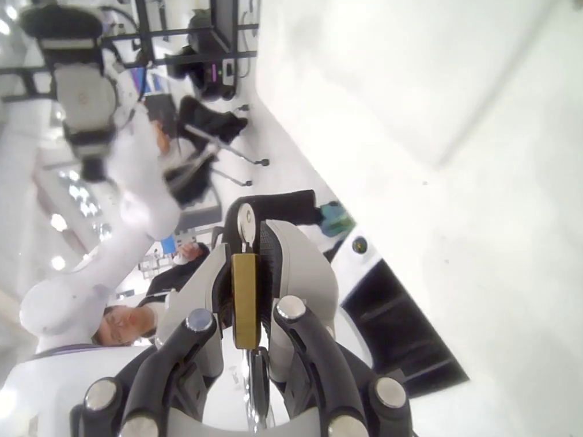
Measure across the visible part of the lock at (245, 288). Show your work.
True size ≈ 3.4 cm
Opposite edges: (244, 253), (247, 349)
Size in the image = √((247 − 244)² + (349 − 253)²) = 96 px
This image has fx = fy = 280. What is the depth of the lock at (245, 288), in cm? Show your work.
Depth = focal length × true size / size in the image = 280 × 3.4 / 96 = 9.9 cm
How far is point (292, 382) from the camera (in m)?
0.080
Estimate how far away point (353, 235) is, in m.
0.774
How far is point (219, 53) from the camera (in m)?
1.227
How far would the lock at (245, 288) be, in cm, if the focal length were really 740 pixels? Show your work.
Depth = focal length × true size / size in the image = 740 × 3.4 / 96 = 26.2 cm
